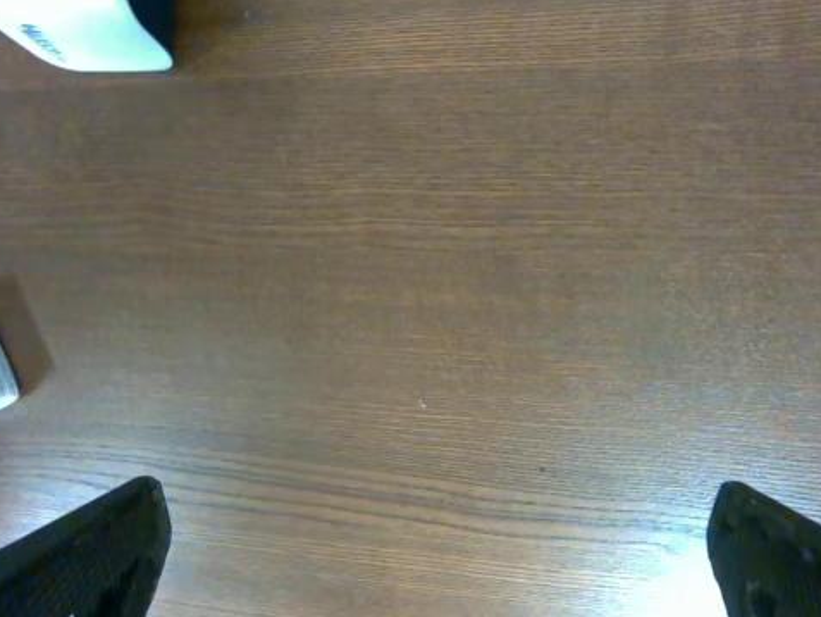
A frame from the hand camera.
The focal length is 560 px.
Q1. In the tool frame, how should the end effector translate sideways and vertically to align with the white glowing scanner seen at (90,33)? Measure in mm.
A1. left: 197 millimeters and up: 81 millimeters

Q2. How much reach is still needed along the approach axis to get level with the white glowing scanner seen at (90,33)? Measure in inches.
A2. 10.8 inches

